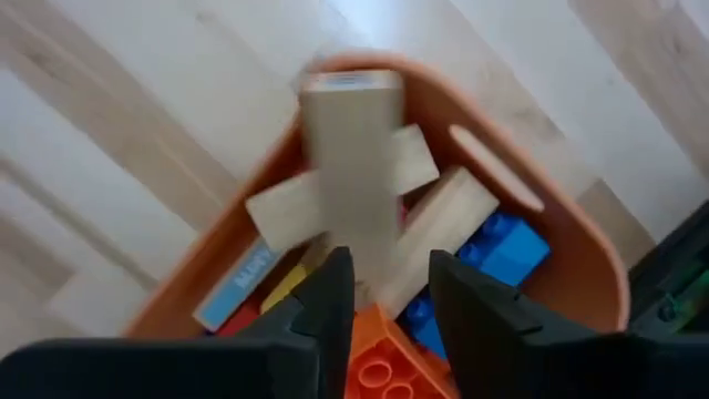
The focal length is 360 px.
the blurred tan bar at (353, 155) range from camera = 12.0 cm.
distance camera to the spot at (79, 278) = 19.5 cm.
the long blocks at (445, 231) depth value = 14.8 cm.
